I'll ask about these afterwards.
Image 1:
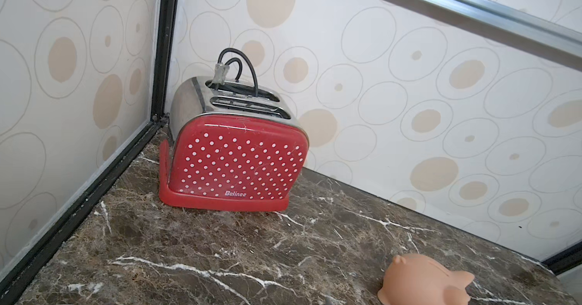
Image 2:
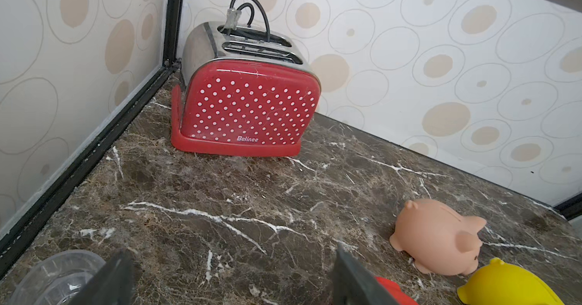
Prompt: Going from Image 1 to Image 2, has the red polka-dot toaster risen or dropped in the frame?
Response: Risen

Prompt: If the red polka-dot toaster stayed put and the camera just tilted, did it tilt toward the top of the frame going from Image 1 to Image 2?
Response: No

